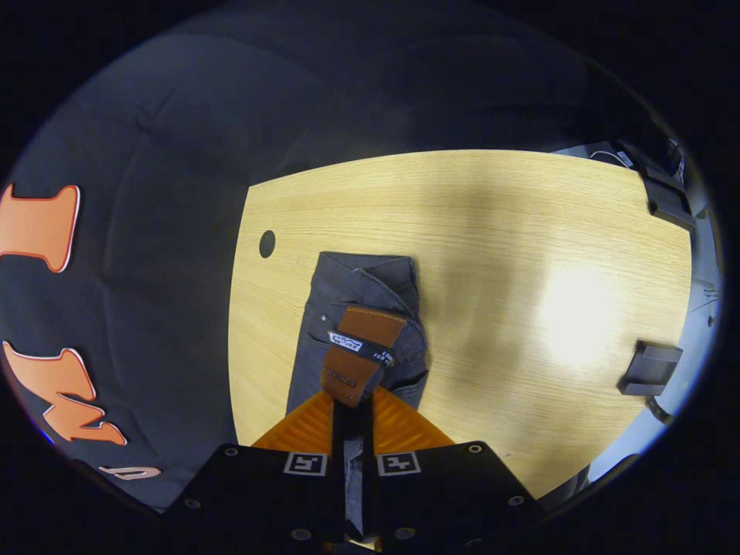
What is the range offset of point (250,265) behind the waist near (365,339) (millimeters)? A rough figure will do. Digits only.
317

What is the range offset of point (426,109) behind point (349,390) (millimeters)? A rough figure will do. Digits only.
374

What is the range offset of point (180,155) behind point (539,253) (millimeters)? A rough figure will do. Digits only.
109

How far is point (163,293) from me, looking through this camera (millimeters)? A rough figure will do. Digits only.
343

